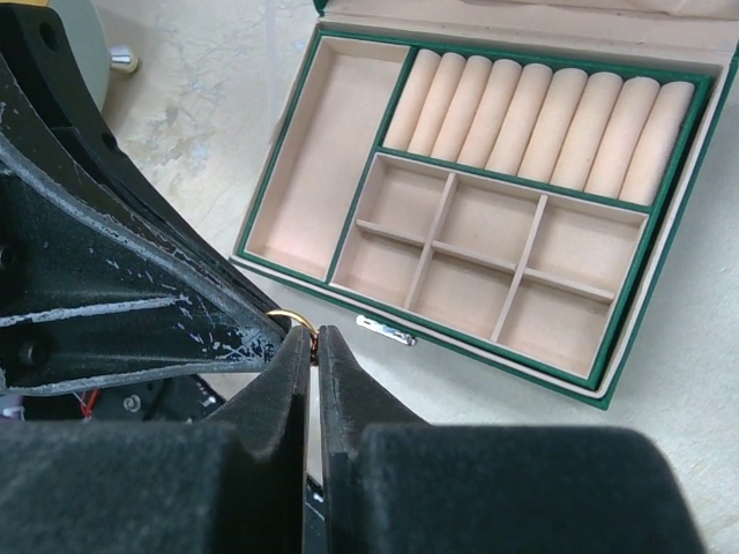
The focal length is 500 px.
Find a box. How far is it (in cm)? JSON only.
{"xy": [499, 260], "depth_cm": 25.8}
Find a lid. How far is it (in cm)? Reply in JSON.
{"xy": [709, 25], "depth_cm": 22.8}
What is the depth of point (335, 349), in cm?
12.1
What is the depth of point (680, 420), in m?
0.262
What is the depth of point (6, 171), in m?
0.121
